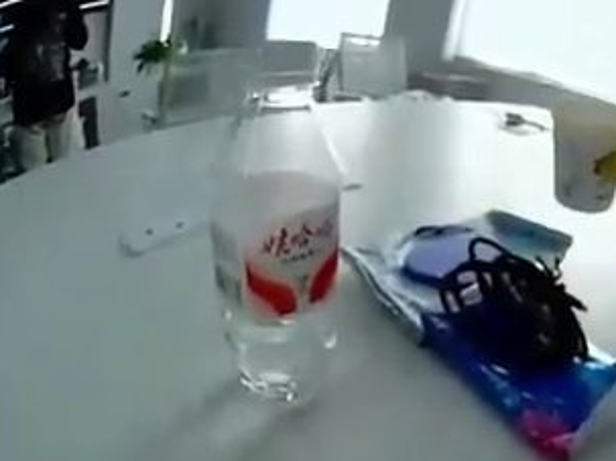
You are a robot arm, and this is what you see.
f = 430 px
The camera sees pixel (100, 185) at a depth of 60 centimeters.
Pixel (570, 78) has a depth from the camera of 210 centimeters.
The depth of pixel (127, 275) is 36 centimeters.
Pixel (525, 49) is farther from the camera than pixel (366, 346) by 204 centimeters.
